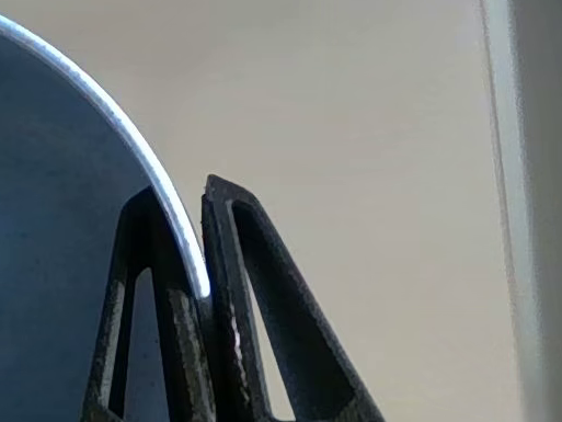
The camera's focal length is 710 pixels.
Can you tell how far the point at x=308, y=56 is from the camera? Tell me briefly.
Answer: 23 centimeters.
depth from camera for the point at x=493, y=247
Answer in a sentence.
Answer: The depth is 26 centimeters.
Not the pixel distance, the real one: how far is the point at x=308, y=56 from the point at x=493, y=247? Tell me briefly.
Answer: About 9 centimeters, straight-line.
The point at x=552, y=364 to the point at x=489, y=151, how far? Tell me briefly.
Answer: Somewhere around 9 centimeters.
